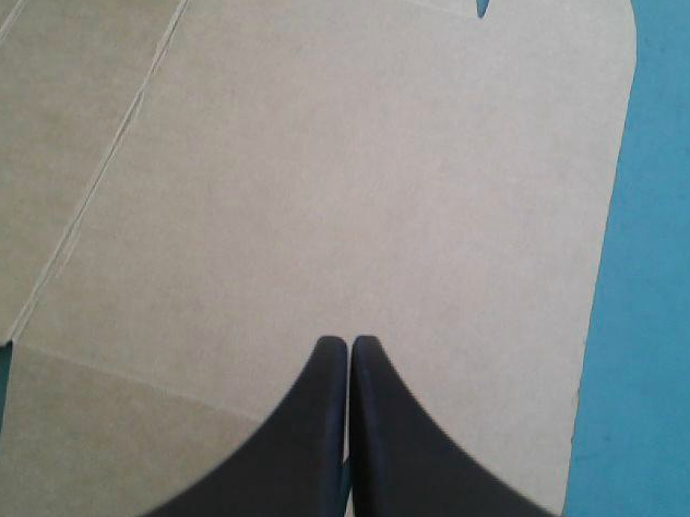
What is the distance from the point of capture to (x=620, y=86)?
1.079 ft

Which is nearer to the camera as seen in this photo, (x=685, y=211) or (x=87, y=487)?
(x=87, y=487)

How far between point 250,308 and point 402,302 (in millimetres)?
80

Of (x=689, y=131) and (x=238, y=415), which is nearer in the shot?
(x=238, y=415)

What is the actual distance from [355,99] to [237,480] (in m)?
0.281

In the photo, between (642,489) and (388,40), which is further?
(388,40)

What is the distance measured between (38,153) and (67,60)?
0.201ft

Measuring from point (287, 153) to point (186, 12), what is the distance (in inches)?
4.51

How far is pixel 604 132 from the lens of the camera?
1.051ft

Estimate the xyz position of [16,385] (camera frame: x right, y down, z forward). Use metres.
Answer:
(-0.160, 0.062, 0.269)

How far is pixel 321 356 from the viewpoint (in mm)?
107

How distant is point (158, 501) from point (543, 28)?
1.125ft

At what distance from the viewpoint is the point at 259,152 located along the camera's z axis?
308mm

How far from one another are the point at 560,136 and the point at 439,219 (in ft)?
0.300

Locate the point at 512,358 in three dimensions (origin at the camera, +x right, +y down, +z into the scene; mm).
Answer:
(87, 51, 284)

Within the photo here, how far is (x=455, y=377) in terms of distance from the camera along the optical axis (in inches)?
11.00

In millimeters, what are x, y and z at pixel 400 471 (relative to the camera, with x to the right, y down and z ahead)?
(7, 27, 71)

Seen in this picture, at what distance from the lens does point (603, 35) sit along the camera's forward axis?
33.8cm

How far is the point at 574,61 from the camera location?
0.332 meters

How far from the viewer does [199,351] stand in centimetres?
27.7

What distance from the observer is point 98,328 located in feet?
0.911
